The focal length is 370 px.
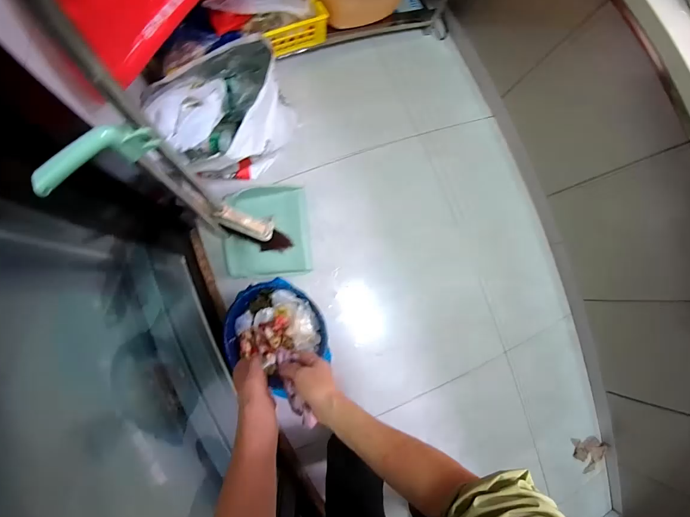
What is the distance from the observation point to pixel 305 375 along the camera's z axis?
17.65 inches

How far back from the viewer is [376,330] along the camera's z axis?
3.632 feet

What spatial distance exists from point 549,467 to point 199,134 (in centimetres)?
167.6

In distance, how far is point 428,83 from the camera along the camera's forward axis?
1.139 metres

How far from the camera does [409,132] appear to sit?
111.3cm

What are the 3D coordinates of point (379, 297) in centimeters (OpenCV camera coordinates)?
(10.4, 11.7, 110.2)

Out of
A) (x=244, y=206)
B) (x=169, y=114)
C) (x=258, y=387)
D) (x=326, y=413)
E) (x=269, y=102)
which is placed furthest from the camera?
(x=244, y=206)

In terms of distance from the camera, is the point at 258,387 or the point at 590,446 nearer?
the point at 258,387

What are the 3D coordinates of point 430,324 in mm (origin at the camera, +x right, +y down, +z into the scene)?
(266, 206, 1110)

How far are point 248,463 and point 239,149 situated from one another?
2.378ft

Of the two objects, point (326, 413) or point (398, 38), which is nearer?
point (326, 413)

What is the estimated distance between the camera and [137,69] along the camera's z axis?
1.605 ft

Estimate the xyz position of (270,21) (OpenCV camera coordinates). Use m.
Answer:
(-0.246, -0.718, 0.935)

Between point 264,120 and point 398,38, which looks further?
point 398,38

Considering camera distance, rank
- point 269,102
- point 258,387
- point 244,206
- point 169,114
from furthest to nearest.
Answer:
1. point 244,206
2. point 269,102
3. point 169,114
4. point 258,387

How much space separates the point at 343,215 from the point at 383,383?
542mm

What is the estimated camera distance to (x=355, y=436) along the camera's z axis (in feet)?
1.231

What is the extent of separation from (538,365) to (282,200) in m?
1.016

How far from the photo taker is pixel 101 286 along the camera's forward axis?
78.0cm

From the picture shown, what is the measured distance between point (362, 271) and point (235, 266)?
1.243ft

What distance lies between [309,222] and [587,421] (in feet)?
4.241

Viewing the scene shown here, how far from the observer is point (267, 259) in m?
1.070

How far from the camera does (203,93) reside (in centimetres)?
86.3
